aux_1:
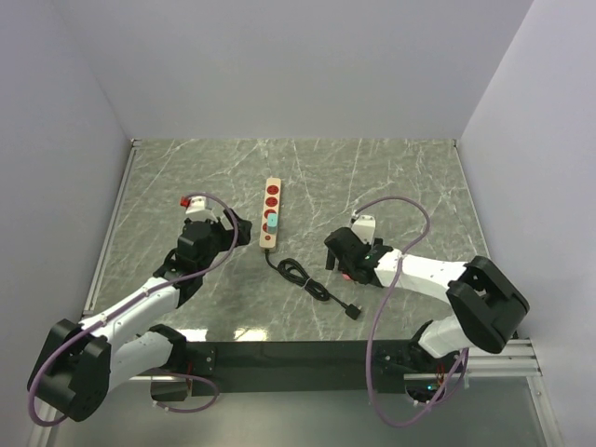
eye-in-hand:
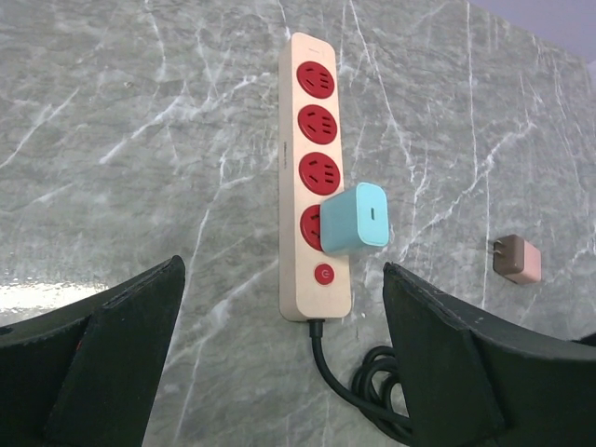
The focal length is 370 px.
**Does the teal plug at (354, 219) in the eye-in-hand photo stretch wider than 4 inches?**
no

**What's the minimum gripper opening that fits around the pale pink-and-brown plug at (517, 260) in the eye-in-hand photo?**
My estimate is 2.1 inches.

